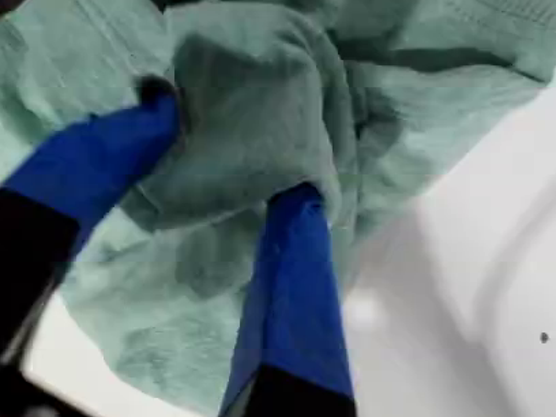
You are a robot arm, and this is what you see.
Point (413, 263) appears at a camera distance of 8.6 inches.
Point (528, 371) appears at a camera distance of 8.3 inches.
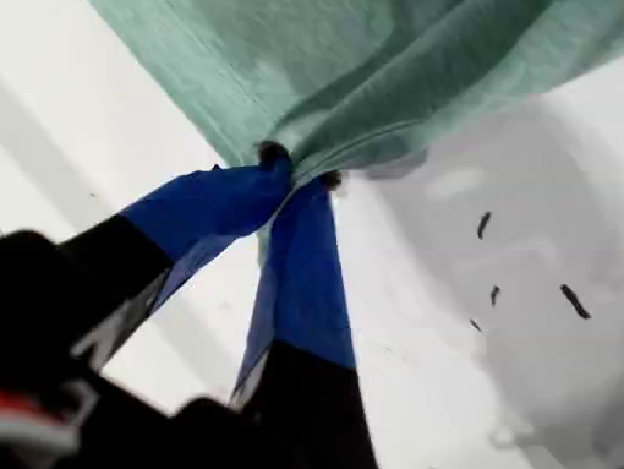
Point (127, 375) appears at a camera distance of 14.2 inches.
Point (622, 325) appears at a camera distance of 8.2 inches.
